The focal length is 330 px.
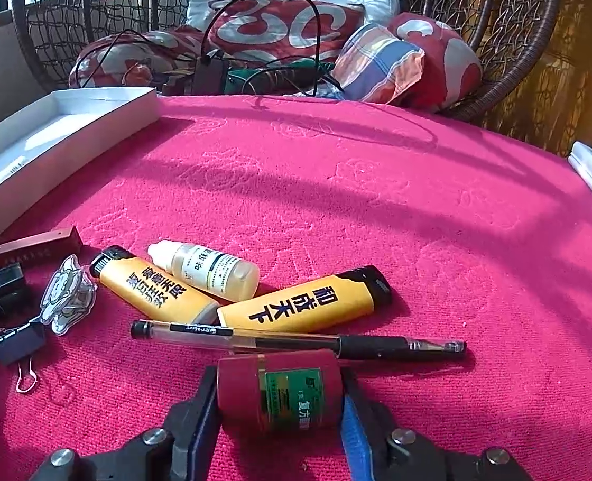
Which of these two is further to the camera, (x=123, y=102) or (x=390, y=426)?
(x=123, y=102)

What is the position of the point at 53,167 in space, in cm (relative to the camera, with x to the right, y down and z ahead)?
(-20.8, -7.3, 22.2)

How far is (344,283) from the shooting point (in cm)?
14.6

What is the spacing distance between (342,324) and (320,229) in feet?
0.223

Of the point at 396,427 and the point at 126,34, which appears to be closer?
the point at 396,427

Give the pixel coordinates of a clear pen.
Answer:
(298, 339)

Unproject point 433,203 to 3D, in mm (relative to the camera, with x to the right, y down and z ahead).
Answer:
(101, -29, 224)

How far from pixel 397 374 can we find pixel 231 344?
71mm

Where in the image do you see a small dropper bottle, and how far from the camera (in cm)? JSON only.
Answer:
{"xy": [209, 270], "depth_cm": 14.3}

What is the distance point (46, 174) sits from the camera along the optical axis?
0.218 meters

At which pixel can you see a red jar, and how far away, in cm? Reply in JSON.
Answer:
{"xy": [280, 392], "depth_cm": 9.5}

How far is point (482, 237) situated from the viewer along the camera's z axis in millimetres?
199

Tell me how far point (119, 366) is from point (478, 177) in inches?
12.14

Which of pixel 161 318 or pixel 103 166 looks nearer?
pixel 161 318

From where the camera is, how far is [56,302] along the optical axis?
0.129m

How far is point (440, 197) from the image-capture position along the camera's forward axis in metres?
0.231

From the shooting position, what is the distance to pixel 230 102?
1.220 ft

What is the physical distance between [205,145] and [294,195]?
0.378ft

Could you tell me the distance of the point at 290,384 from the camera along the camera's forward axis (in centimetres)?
9.6

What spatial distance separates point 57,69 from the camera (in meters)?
0.440
